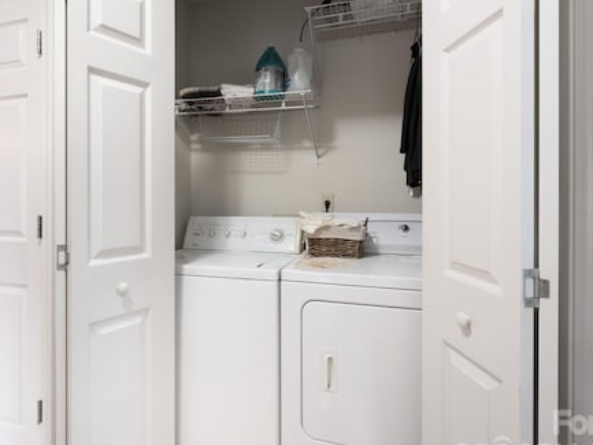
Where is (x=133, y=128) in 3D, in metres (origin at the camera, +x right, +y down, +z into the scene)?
(-0.57, -0.33, 1.39)

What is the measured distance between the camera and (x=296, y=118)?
234 cm

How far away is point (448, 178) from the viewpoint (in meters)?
1.19

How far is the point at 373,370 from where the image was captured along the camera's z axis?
5.05 feet

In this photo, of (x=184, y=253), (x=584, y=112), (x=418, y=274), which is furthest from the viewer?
(x=184, y=253)

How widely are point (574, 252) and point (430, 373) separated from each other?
51 cm

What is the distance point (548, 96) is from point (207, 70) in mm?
2033

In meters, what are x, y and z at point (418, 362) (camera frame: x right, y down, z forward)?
(0.40, 0.47, 1.49)

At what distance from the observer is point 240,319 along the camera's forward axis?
5.39ft

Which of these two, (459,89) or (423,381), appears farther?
(423,381)

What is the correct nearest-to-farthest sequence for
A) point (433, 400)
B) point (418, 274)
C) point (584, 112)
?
point (584, 112)
point (433, 400)
point (418, 274)

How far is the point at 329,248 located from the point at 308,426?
2.41 feet

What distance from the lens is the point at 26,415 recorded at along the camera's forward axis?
1.74m

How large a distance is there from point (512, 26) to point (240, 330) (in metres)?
1.30

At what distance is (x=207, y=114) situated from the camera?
91.5 inches

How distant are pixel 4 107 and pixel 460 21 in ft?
5.84

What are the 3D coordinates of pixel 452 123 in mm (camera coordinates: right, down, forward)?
(413, -267, 1159)

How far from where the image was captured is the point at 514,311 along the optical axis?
94cm

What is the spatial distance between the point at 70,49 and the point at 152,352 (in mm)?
1061

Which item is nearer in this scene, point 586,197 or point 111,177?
point 586,197

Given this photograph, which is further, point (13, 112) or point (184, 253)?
point (184, 253)

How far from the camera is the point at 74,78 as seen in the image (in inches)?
45.9

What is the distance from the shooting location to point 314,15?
2.09m
